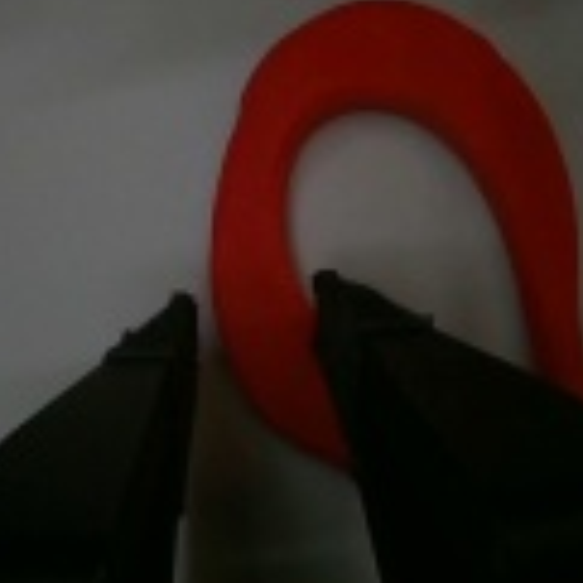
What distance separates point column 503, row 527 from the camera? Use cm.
Depth: 7.6 cm.

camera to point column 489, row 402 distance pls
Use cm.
9.4 cm from the camera.

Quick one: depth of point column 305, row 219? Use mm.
I'd estimate 157 mm.

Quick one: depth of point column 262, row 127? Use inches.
6.0 in, roughly.

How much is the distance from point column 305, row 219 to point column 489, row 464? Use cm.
Somewhere around 8.1 cm.

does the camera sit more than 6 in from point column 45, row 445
Nope

